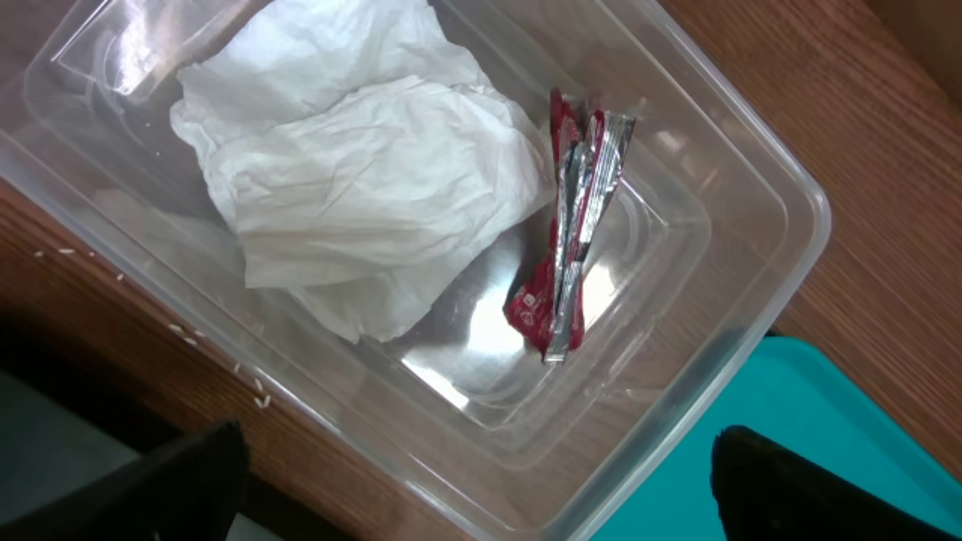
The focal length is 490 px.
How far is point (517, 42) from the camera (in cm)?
26.4
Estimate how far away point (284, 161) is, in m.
0.222
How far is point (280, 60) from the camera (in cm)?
23.4
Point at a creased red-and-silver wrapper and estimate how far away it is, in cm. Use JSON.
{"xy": [589, 129], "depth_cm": 19.8}
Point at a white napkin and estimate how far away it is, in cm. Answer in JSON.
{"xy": [372, 157], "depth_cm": 22.3}
